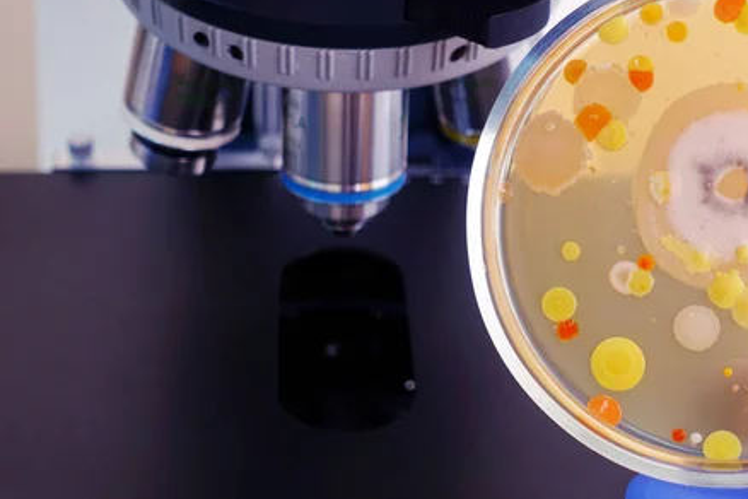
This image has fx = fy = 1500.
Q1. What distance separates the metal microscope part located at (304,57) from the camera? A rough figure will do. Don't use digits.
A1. Two hundred fifty-two millimetres.

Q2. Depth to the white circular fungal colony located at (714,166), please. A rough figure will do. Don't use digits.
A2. Two hundred sixty-eight millimetres.

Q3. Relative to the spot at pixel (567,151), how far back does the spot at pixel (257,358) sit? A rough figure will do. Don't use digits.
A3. Forty-five millimetres.

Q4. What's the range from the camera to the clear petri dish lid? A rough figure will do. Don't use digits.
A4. Two hundred seventy millimetres.

